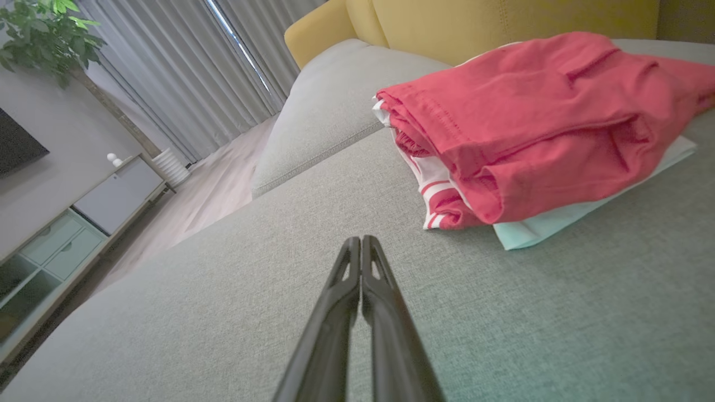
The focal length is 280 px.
Q1. Looking at this photo, would you say the surface at column 154, row 110 is nearer to the camera than the pale mint cloth near column 558, row 226? Write 1 for yes and 0 for no.
A1. 0

Q2. Is the surface at column 216, row 54 nearer the camera than the low cabinet near column 83, row 223, or is it the reverse?
A2. the low cabinet near column 83, row 223

Q3. distance from camera to the surface at column 359, row 170? A rough figure will do. Say it as you would aloud.
A3. thirty-one centimetres

Q4. Find the distance between the surface at column 155, row 188 and the camera. A rough figure will do. Say it as you would aloud.
A4. two hundred sixty centimetres

Q5. Check whether the distance from the camera to the surface at column 630, row 134 is below 11 centimetres. Write 1 for yes and 0 for no.
A5. 0

Q6. Range to the surface at column 640, row 350? A rough figure will do. Say it as you would aloud.
A6. eleven centimetres

Q7. Estimate the distance from the camera to the surface at column 192, row 46. A rough figure will do. Say it as you would aloud.
A7. three hundred two centimetres

